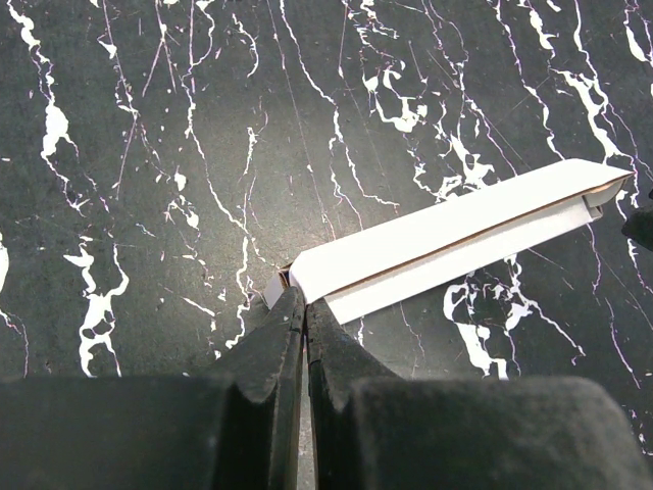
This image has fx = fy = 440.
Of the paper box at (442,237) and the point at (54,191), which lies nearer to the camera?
the paper box at (442,237)

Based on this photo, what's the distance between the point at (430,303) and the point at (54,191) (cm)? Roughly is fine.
approximately 20 cm

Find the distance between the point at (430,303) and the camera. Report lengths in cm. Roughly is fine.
approximately 24 cm

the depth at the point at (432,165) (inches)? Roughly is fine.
approximately 10 in

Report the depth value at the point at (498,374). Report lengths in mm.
approximately 244 mm

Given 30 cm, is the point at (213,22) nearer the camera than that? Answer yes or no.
yes

